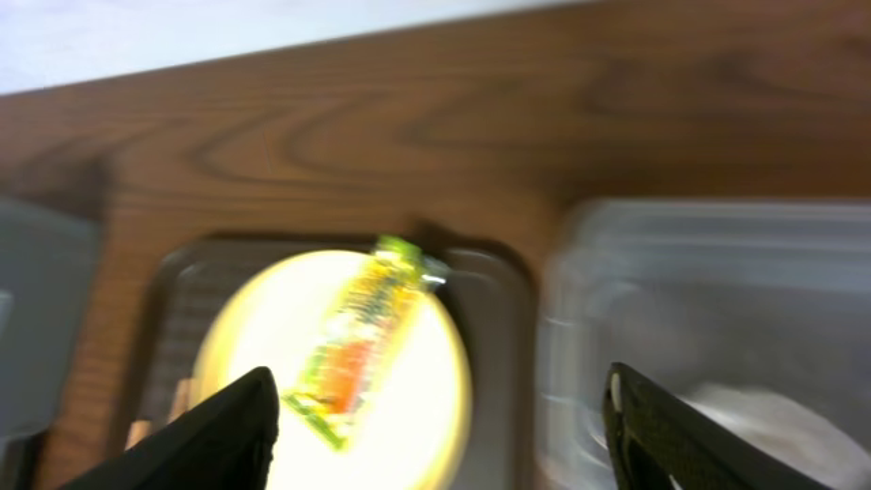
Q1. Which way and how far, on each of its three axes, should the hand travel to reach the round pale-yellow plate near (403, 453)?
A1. 1.8 centimeters to the left, 15.9 centimeters down and 12.0 centimeters forward in the hand's frame.

